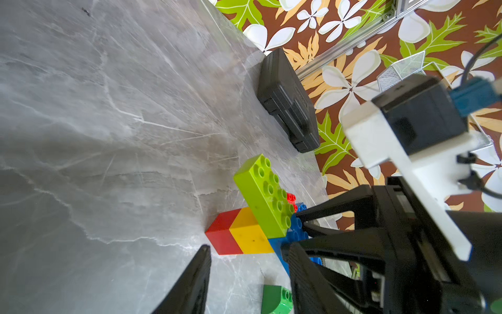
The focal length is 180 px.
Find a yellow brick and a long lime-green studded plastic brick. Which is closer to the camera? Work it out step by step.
Yellow brick: pixel (246, 231), depth ≈ 16.7 cm
Long lime-green studded plastic brick: pixel (257, 181), depth ≈ 14.1 cm
Depths: 14.1 < 16.7
Answer: long lime-green studded plastic brick
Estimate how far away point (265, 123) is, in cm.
41.3
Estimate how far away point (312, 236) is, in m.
0.179
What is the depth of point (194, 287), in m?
0.067
